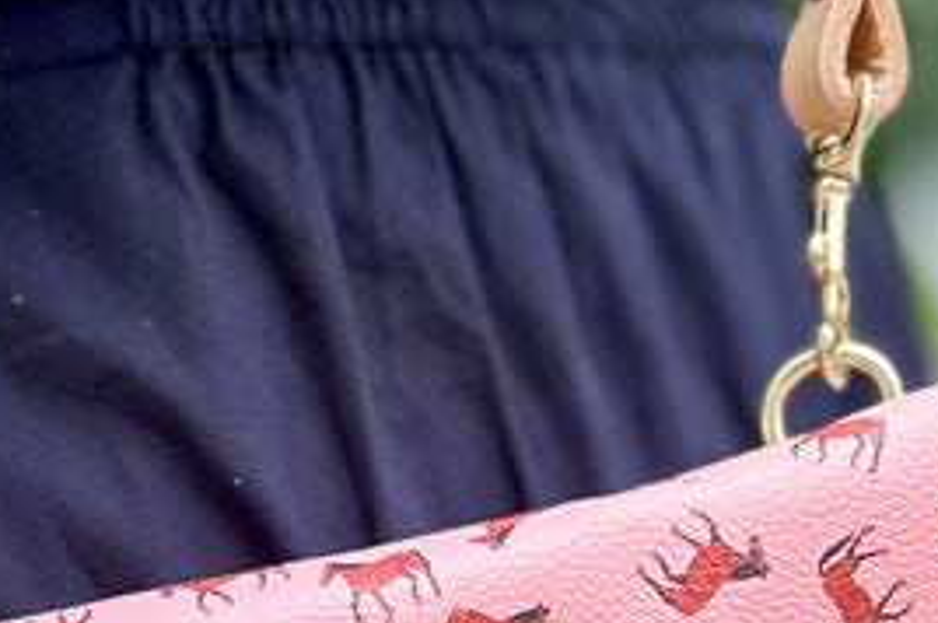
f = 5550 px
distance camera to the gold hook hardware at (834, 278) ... 75 cm
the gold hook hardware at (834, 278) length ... 5 cm
